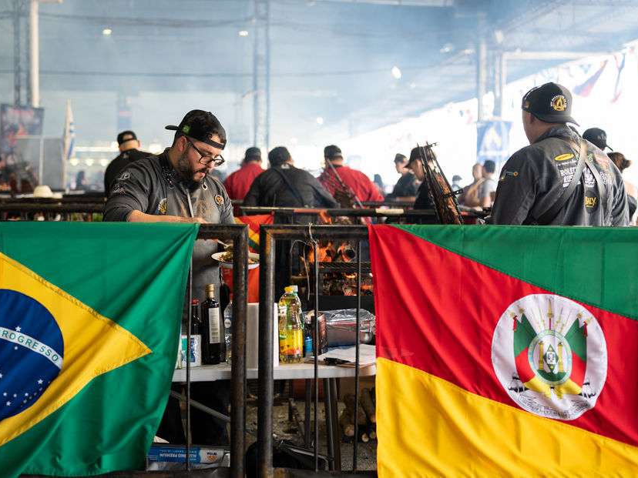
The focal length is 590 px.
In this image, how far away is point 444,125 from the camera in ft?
69.0

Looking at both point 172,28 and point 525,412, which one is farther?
point 172,28

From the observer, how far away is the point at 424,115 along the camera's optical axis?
24584 millimetres

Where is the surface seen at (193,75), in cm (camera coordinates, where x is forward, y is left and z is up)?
(2097, 444, 582)

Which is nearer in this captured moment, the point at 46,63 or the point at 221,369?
the point at 221,369

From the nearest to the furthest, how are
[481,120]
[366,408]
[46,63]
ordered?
[366,408] → [481,120] → [46,63]

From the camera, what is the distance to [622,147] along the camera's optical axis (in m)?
13.5

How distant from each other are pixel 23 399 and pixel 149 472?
0.54 meters

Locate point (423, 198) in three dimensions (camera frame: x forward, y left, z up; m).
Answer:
(6.15, -1.08, 0.41)

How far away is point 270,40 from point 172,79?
3.79 m

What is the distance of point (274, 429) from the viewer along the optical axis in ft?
14.0

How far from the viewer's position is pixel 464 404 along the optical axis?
7.58 ft

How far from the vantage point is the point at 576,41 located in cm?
1661

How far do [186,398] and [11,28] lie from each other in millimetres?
20628

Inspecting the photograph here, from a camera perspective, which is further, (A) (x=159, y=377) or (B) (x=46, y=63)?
(B) (x=46, y=63)

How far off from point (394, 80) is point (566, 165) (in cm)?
1909

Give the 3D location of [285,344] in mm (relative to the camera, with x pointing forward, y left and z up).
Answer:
(2511, 142, -447)

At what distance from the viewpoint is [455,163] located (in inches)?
746

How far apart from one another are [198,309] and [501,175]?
1.68 metres

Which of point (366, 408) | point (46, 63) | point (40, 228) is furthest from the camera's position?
point (46, 63)

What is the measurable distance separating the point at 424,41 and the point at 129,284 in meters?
19.5

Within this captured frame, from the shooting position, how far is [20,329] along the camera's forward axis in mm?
2180

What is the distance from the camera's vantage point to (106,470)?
2225mm
